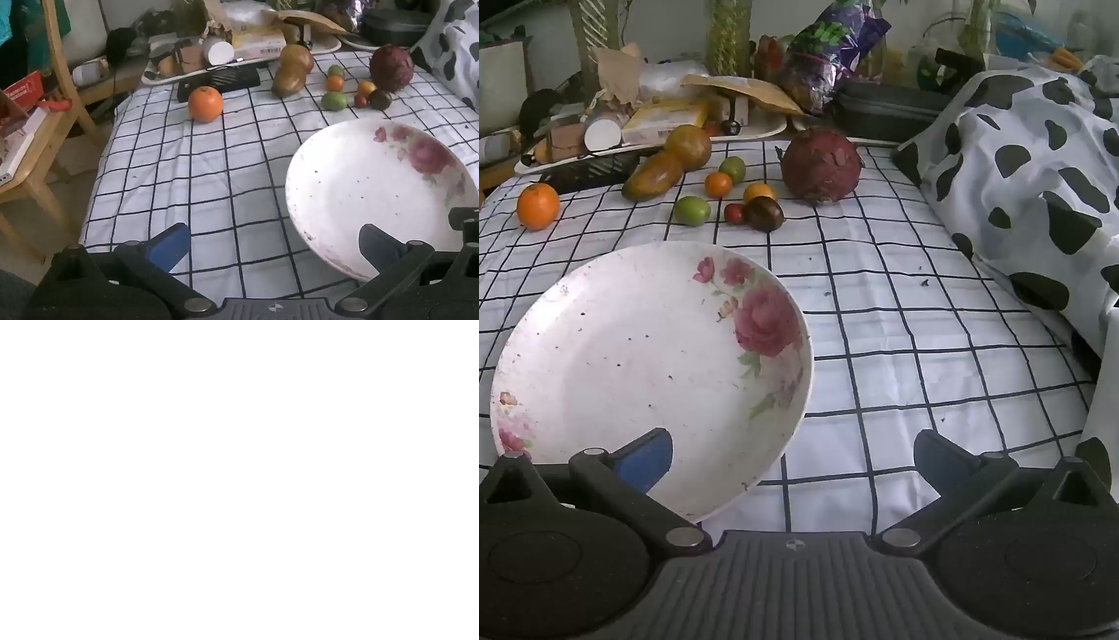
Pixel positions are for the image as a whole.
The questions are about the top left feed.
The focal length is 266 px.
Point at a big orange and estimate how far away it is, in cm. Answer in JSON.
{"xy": [205, 104], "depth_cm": 35.1}
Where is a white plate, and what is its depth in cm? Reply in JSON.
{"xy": [352, 187], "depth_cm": 27.0}
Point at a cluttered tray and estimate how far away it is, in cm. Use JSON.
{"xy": [240, 61], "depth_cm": 48.1}
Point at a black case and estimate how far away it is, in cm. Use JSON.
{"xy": [220, 81], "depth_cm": 43.8}
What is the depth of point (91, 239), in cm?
24.4
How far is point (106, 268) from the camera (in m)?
0.08
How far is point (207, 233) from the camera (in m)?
0.25
